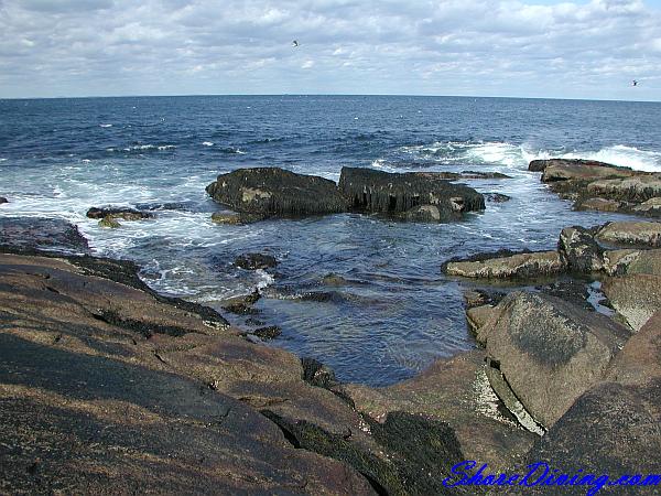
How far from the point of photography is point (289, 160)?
44562 mm

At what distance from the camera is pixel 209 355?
7684 millimetres

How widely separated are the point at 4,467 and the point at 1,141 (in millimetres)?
53991

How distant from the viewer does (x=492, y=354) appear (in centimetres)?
880

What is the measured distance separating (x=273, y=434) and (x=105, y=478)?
70.6 inches

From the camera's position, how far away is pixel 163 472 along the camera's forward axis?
4.61 meters

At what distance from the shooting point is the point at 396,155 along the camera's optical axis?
48562 mm

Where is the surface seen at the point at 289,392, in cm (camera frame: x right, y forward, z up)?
(-50, 719, -177)

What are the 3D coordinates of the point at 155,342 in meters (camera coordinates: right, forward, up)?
(-2.36, 7.96, -1.27)

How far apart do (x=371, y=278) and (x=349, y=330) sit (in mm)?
4137

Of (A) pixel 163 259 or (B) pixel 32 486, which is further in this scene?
(A) pixel 163 259

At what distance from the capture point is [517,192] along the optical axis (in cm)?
3198

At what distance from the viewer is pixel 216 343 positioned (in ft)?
27.0

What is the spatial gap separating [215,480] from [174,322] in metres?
4.64

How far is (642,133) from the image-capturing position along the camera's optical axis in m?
71.6

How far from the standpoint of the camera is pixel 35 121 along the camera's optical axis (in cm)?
7750

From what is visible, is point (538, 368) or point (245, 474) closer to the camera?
point (245, 474)

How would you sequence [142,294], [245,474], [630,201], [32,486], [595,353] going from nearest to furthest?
[32,486] → [245,474] → [595,353] → [142,294] → [630,201]

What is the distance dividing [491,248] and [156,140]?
145 feet

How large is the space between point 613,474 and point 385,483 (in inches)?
78.5

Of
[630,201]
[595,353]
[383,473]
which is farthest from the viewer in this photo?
[630,201]

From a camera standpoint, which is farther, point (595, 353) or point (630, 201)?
point (630, 201)

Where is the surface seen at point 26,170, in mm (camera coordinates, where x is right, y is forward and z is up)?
(-18174, 35281, 4651)
